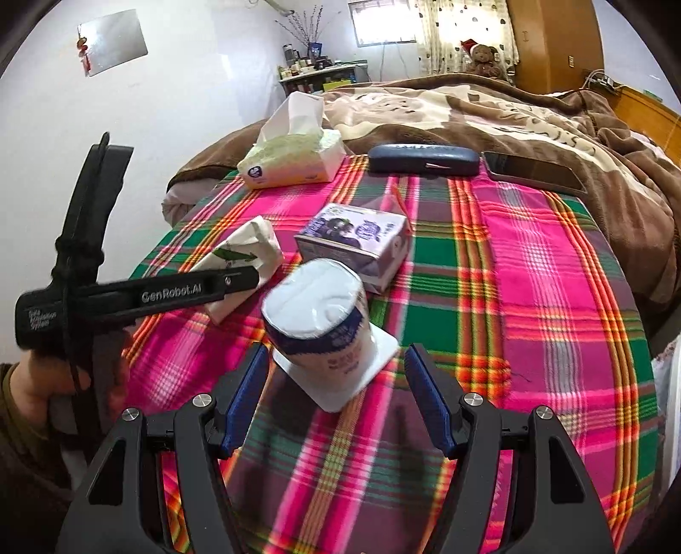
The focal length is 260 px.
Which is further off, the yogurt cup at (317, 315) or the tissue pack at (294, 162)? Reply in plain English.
Of the yogurt cup at (317, 315) and the tissue pack at (294, 162), the one sitting further away is the tissue pack.
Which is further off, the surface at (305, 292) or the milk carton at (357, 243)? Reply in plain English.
Of the surface at (305, 292) and the milk carton at (357, 243), the one sitting further away is the milk carton at (357, 243).
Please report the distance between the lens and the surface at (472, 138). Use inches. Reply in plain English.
From the lens, the surface at (472, 138) is about 16.3 inches away.
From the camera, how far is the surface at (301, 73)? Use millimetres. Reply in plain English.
Looking through the camera, the surface at (301, 73) is about 1734 millimetres away.
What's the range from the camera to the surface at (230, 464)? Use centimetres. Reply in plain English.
The range from the camera to the surface at (230, 464) is 12.1 centimetres.
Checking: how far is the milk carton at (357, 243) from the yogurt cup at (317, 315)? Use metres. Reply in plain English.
The estimated distance from the yogurt cup at (317, 315) to the milk carton at (357, 243) is 0.077 metres.
